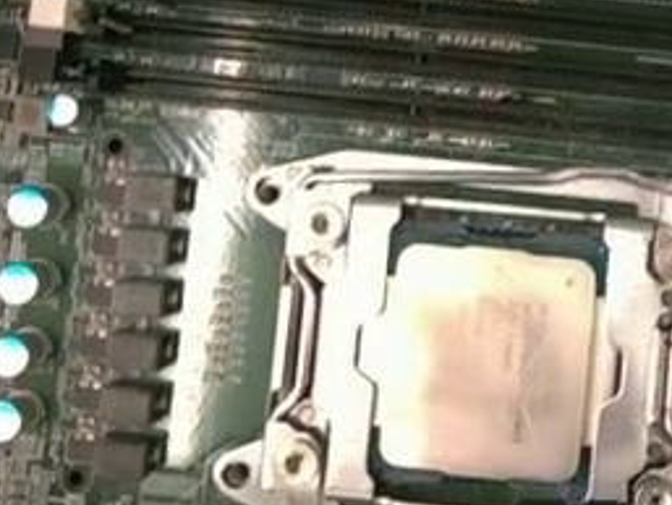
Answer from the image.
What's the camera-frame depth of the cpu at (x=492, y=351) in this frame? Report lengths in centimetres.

I'd say 19.8 cm.

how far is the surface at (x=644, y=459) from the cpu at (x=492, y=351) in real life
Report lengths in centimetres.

Somewhere around 3.5 cm.

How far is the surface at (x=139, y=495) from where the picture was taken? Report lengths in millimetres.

Somewhere near 218 mm.

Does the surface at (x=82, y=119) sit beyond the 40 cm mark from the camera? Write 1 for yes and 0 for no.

0

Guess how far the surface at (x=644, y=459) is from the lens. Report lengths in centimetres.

I'd estimate 19.6 cm.

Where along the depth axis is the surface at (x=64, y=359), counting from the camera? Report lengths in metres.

Estimated at 0.219 m.

